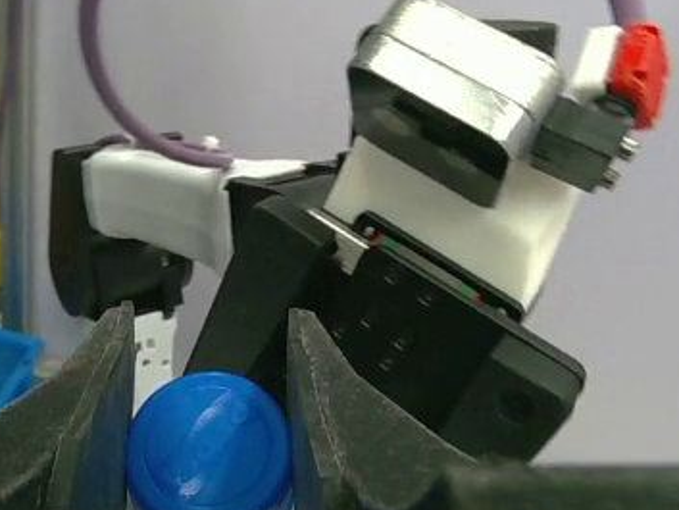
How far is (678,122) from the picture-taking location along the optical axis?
67.8 cm

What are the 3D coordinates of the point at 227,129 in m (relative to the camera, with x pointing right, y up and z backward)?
(-0.110, 0.122, -0.728)

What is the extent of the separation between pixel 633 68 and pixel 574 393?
7.2 cm

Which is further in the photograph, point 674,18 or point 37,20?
point 37,20

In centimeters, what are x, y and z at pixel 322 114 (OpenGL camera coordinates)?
(-1.8, 13.2, -70.9)

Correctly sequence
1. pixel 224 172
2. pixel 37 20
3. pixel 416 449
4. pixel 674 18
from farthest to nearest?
1. pixel 37 20
2. pixel 674 18
3. pixel 224 172
4. pixel 416 449

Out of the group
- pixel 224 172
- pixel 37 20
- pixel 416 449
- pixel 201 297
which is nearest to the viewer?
pixel 416 449

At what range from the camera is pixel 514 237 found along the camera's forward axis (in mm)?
193

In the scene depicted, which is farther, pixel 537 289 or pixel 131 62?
pixel 131 62

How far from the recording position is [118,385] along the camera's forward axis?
0.101 m

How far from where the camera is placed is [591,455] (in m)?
0.884

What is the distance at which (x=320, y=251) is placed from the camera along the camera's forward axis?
0.608ft

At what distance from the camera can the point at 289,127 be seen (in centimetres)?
72.0

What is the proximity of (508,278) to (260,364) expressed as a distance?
0.218 ft

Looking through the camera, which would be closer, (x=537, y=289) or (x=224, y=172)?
(x=537, y=289)

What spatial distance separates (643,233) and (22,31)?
2.024 ft

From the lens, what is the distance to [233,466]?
0.378 feet

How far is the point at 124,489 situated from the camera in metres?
0.097

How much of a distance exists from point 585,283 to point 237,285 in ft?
2.084

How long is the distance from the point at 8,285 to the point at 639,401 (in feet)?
2.329

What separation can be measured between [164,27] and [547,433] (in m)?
0.603

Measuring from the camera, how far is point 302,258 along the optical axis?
187 millimetres

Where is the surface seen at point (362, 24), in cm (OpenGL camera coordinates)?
(1.9, 20.3, -66.1)
